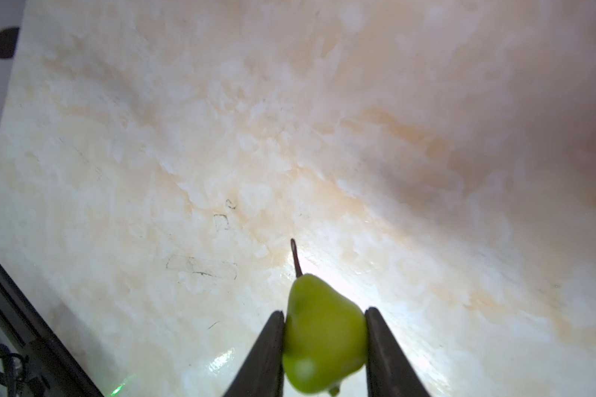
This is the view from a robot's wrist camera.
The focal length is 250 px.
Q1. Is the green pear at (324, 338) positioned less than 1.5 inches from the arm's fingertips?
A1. yes

